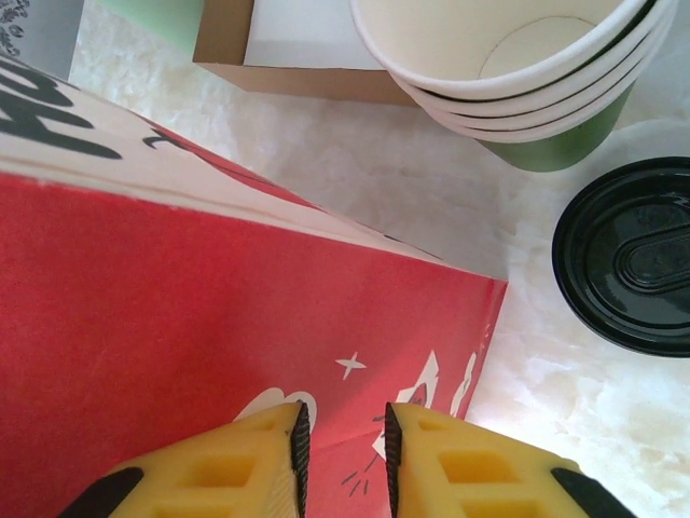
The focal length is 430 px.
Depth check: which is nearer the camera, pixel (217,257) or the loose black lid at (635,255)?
The nearer one is pixel (217,257).

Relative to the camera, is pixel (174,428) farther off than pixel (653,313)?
No.

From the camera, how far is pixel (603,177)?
Looks like 20.1 centimeters.

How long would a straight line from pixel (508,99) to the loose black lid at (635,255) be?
Best guess: 13.4 centimeters.

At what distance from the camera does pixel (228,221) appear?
About 6.7 centimeters.

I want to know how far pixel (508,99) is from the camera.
Around 11.8 centimeters.

